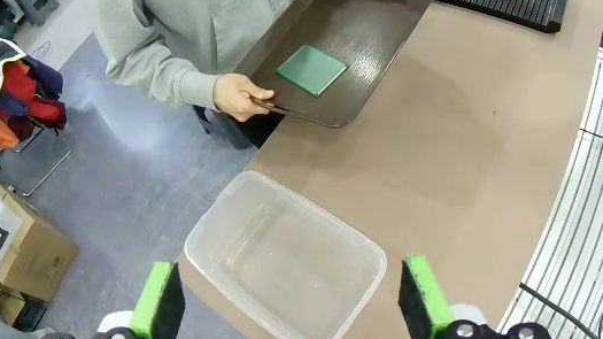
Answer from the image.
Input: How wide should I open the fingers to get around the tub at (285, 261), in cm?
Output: Around 21.6 cm, I'd say.
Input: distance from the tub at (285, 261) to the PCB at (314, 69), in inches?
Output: Roughly 14.3 in.
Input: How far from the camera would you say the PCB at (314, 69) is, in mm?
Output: About 759 mm from the camera.
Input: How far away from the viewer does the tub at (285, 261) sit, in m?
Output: Maybe 0.761 m.
